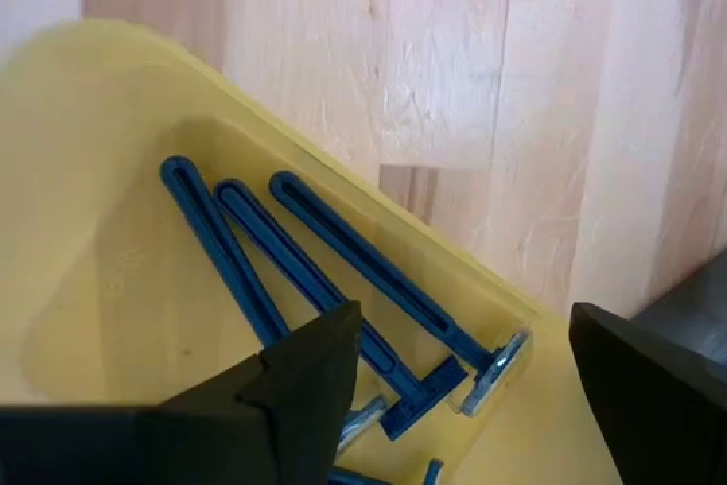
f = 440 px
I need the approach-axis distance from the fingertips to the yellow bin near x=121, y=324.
3.1 cm forward.
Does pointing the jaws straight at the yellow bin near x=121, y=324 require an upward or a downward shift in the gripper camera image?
Down, toward the yellow bin near x=121, y=324.
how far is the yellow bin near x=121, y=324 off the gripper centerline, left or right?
11.4 cm to the left.
